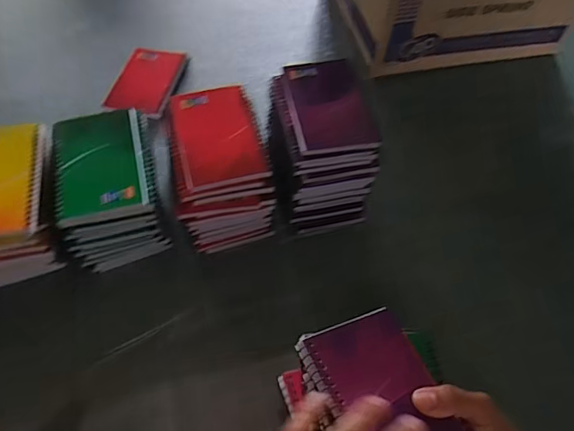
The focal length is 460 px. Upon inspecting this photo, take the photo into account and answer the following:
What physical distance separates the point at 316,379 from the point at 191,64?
54.2cm

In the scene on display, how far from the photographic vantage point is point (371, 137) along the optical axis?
0.469 m

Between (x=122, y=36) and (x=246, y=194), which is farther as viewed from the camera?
(x=122, y=36)

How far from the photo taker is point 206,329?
46.8cm

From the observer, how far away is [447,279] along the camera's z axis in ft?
1.751

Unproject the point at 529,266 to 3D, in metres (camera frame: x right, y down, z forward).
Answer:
(0.247, 0.052, 0.468)

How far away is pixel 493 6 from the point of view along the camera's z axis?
0.622 meters

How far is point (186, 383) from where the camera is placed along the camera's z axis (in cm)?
43.4

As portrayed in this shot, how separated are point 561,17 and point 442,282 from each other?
16.81 inches

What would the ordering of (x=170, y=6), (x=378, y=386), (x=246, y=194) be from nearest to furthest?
(x=378, y=386), (x=246, y=194), (x=170, y=6)

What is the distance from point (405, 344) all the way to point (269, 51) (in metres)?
0.516

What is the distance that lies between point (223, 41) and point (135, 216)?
403 millimetres

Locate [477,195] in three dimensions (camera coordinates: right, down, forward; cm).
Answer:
(21.7, -2.3, 52.5)

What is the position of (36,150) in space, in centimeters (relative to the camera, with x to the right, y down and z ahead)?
(-25.3, -6.5, 46.4)

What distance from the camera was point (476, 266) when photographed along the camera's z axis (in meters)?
0.511

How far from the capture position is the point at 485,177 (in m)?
0.520

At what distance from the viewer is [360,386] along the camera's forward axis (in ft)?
1.046

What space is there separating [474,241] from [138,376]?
382 mm

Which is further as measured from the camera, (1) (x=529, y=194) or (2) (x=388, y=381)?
(1) (x=529, y=194)

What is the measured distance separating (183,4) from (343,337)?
69.5cm

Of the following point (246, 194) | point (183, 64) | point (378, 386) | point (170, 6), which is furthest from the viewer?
point (170, 6)

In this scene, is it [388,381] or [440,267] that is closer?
[388,381]

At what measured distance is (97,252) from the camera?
0.474 meters
